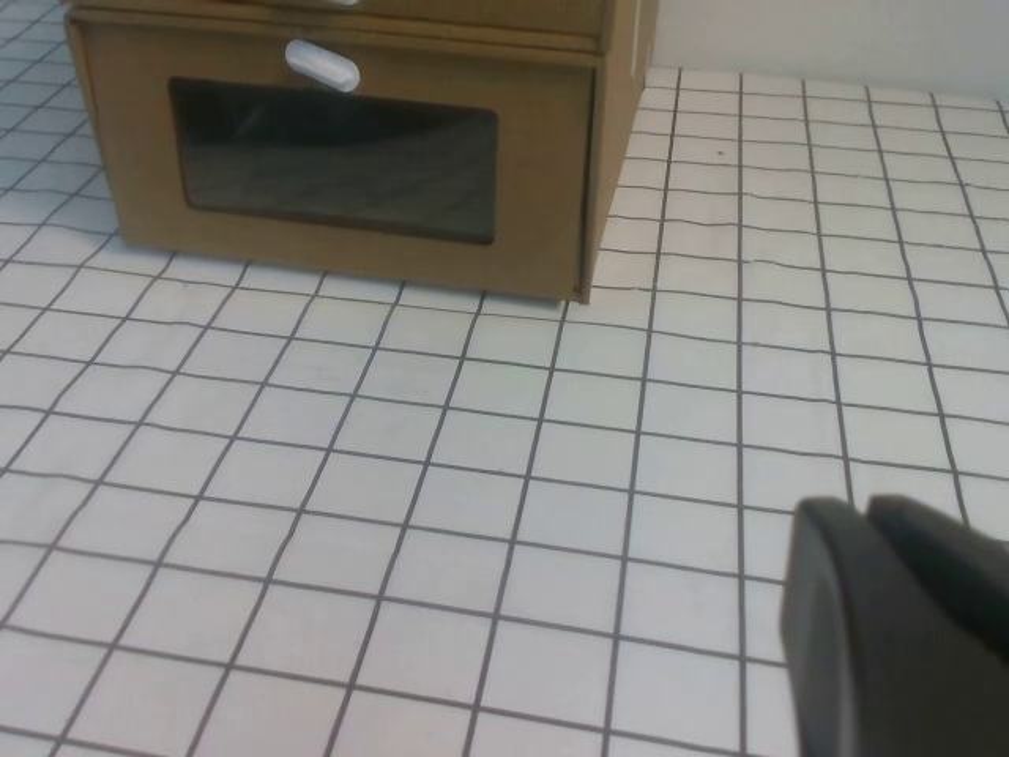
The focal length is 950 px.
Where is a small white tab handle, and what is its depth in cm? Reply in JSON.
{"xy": [331, 70], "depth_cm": 47.6}
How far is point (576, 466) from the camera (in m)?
0.441
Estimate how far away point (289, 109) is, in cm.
50.3
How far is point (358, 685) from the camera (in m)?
0.357
